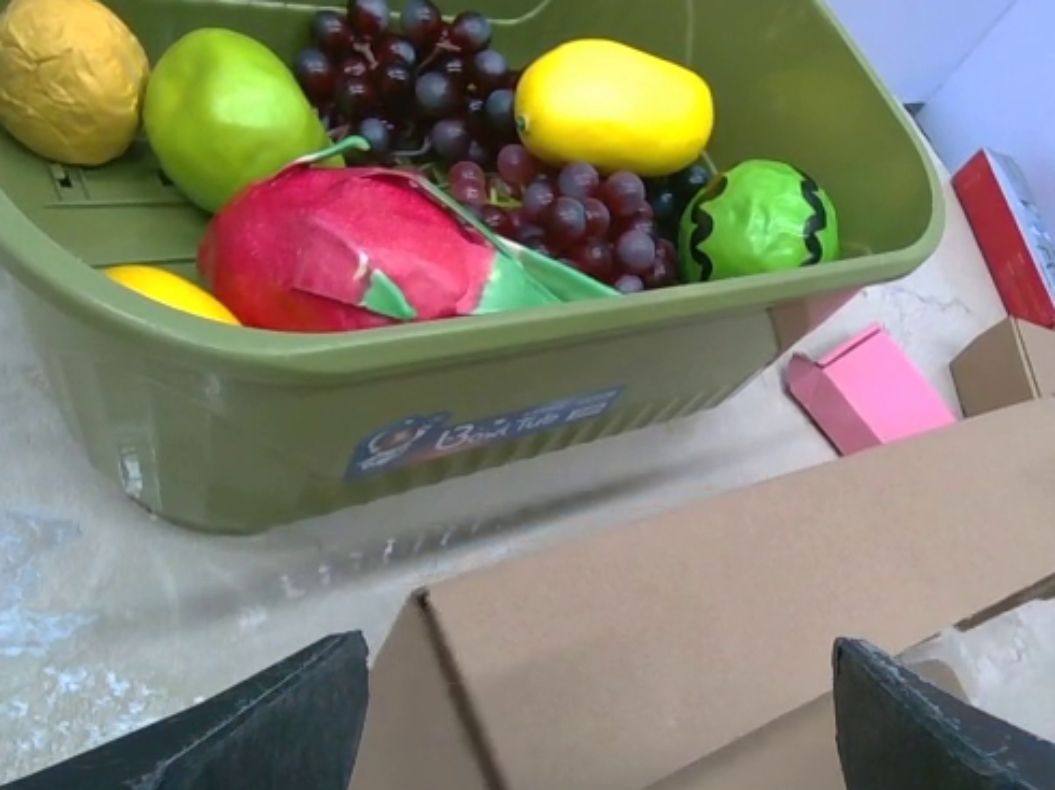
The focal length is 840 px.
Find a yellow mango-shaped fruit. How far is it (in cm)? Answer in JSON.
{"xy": [597, 100], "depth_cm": 39.3}
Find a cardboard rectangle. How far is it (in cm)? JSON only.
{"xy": [1019, 362], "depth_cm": 57.0}
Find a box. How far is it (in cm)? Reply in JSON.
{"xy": [866, 395], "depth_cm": 53.1}
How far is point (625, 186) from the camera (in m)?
0.395
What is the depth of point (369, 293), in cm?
29.6
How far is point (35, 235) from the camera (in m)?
0.189
